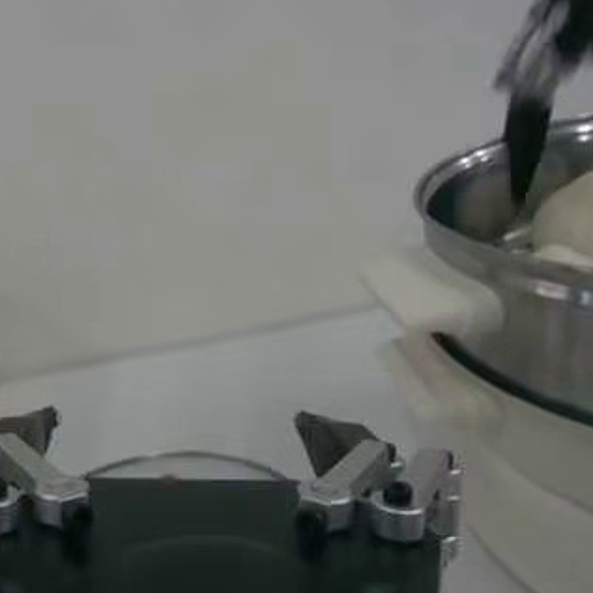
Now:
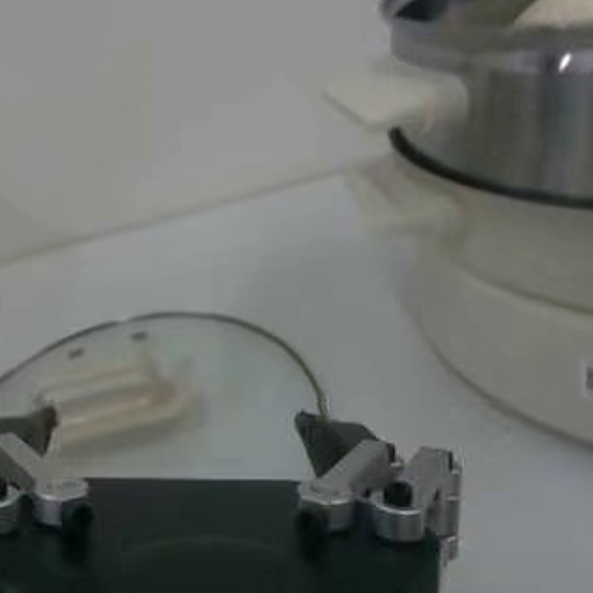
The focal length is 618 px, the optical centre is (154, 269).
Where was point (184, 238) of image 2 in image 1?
[213, 366]
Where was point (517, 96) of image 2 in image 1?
[545, 316]
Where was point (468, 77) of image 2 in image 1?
[500, 292]
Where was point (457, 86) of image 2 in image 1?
[492, 301]
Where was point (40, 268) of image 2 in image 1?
[70, 386]
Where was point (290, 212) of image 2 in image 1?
[319, 346]
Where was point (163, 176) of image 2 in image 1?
[195, 302]
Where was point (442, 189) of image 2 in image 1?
[474, 383]
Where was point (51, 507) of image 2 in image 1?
on the gripper
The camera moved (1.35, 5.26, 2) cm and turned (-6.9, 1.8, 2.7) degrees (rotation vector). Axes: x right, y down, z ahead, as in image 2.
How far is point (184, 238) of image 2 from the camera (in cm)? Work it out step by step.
Match in image 1: (213, 366)
Lens distortion: small
Without the rotation = (213, 366) rotated by (6.9, -1.8, -2.7) degrees = (196, 288)
Parallax in y = 288 - 238 = 50 px
Pixels from centre = 288 - 269 = 19 px
Depth = (focal length * move down - pixels from centre * move ahead) / parallax = (618 * 5.26 - 19 * 2) / 50 = (3250.68 - 38) / 50 = 3212.68 / 50 = 64.3 cm
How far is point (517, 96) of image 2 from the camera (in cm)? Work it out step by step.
Match in image 1: (545, 316)
Lens distortion: small
Without the rotation = (545, 316) rotated by (6.9, -1.8, -2.7) degrees = (518, 224)
Parallax in y = 224 - 96 = 128 px
Pixels from centre = 224 - 269 = -45 px
Depth = (focal length * move down - pixels from centre * move ahead) / parallax = (618 * 5.26 - (-45) * 2) / 128 = (3250.68 - (-90)) / 128 = 3340.68 / 128 = 26.1 cm
